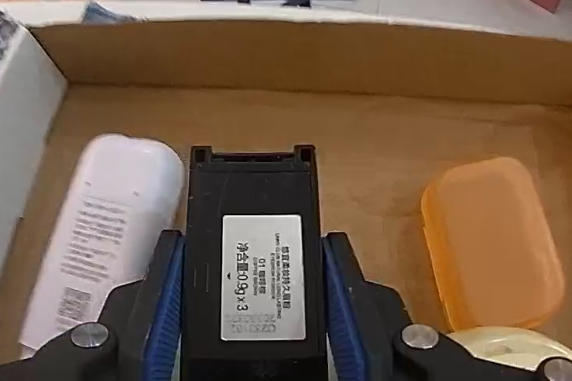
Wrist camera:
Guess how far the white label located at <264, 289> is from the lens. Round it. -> 0.10 meters.
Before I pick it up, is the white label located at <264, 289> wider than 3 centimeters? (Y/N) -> N.
